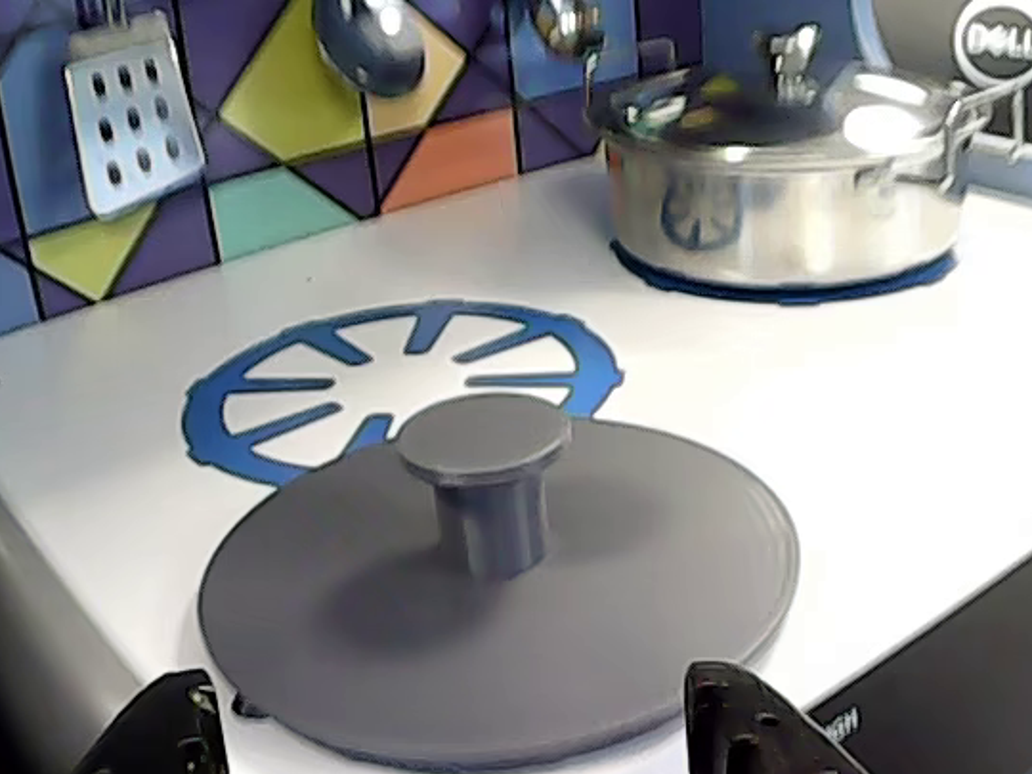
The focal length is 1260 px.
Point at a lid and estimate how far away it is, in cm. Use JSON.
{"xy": [876, 115], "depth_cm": 28.8}
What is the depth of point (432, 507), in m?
0.20
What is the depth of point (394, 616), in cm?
17.8
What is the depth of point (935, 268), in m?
0.31
